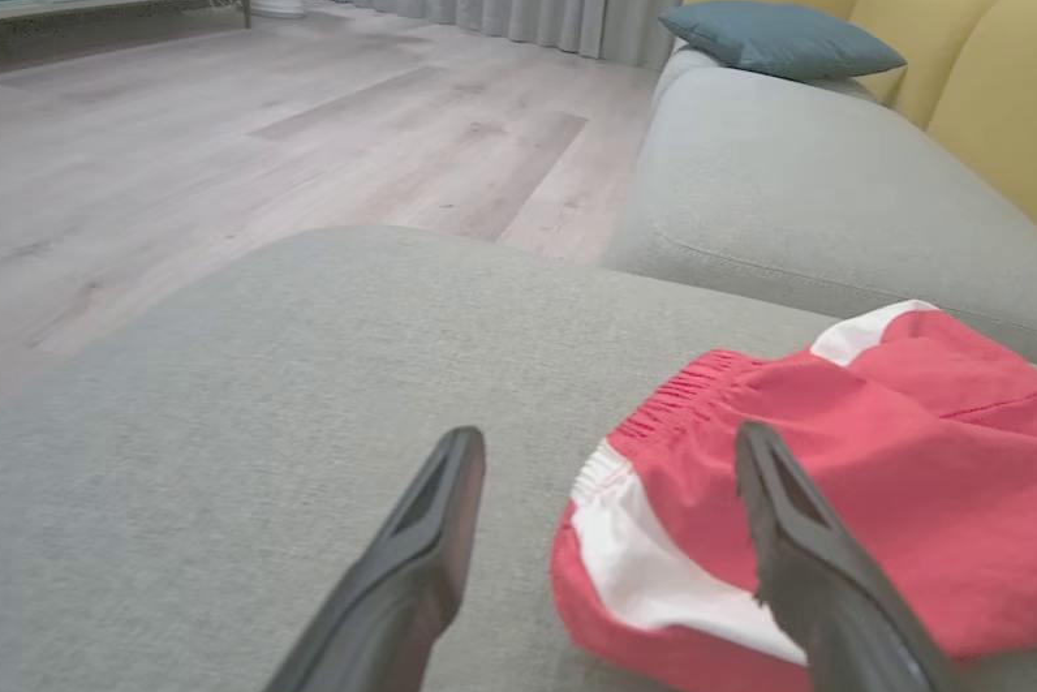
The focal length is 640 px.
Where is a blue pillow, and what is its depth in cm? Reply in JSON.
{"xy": [782, 39], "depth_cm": 149.5}
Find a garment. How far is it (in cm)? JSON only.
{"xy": [973, 467], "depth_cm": 18.8}
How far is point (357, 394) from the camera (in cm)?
28.2
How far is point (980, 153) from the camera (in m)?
1.168
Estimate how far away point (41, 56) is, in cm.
179.6
